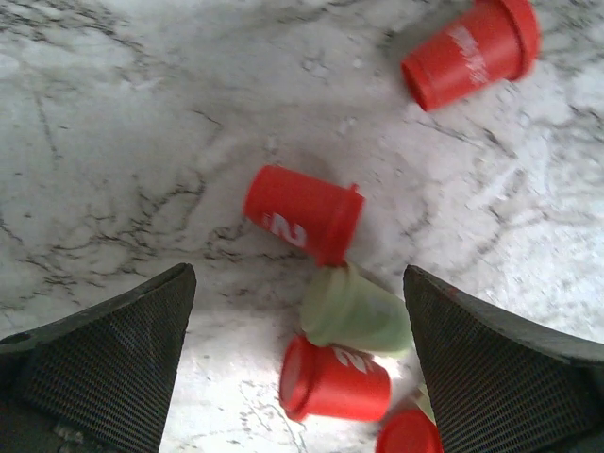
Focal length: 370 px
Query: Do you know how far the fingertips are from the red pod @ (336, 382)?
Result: 48mm.
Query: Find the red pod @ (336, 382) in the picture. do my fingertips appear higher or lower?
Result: Higher.
